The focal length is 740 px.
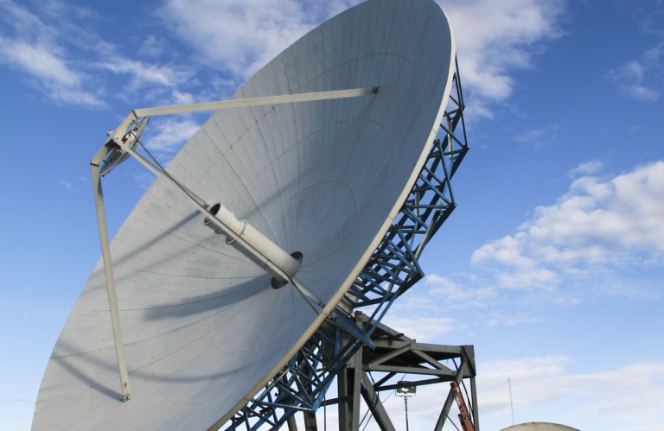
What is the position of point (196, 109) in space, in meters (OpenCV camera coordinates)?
(-4.61, -3.62, 25.09)

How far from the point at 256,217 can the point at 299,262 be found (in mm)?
4608

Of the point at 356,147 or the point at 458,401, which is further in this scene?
the point at 458,401

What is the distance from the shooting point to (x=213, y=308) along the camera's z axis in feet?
91.7

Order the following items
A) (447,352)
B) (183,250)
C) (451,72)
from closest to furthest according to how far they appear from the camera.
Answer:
(451,72) → (183,250) → (447,352)

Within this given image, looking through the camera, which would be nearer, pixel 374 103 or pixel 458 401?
pixel 374 103

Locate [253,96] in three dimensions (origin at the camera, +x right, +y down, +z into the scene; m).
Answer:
(-3.38, -5.15, 31.84)

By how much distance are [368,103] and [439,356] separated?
16.0 m

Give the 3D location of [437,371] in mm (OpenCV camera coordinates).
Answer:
(5195, 7676, 36156)

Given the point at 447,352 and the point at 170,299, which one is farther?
the point at 447,352

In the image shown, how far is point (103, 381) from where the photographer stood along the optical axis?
27078mm

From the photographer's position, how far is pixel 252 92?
32125 millimetres

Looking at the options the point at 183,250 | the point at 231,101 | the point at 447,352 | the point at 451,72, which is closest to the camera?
the point at 451,72

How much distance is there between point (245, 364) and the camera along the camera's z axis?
22.3 meters

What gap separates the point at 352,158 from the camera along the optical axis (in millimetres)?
25906

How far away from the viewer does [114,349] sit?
28375mm

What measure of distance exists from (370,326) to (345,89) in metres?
9.15

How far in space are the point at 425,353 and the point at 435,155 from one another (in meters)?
14.3

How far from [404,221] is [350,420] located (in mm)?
11283

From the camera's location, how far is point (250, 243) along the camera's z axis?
24219mm

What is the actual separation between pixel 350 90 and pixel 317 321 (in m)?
9.73

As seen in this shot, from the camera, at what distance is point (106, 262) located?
23.8 metres

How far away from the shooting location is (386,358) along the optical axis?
3403 cm
